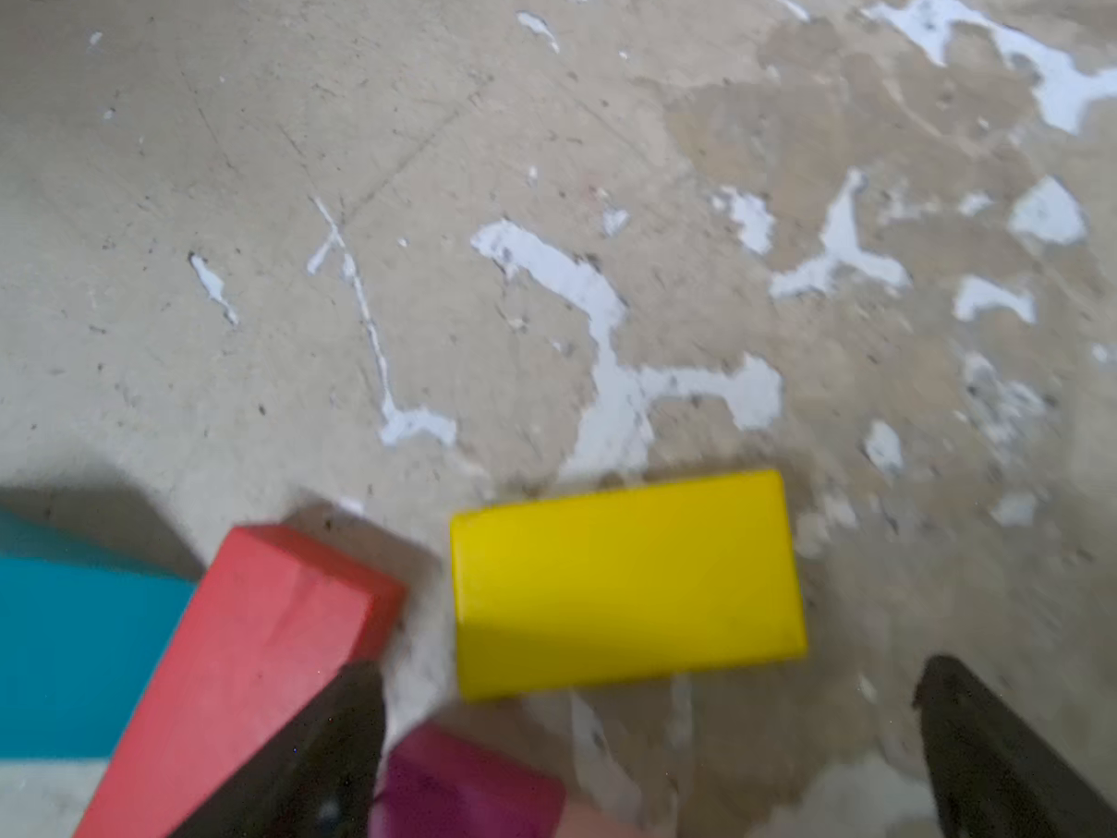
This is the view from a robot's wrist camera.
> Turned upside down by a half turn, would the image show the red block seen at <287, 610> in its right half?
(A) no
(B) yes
B
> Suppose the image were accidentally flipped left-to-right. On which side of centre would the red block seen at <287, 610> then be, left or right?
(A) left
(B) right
B
